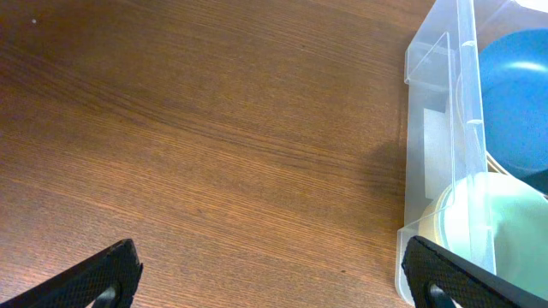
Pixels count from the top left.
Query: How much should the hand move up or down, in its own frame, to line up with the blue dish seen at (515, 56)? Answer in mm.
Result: up 31mm
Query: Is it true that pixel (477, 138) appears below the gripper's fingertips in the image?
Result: no
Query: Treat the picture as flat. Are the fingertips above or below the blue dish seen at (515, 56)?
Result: below
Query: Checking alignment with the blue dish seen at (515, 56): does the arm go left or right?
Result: right
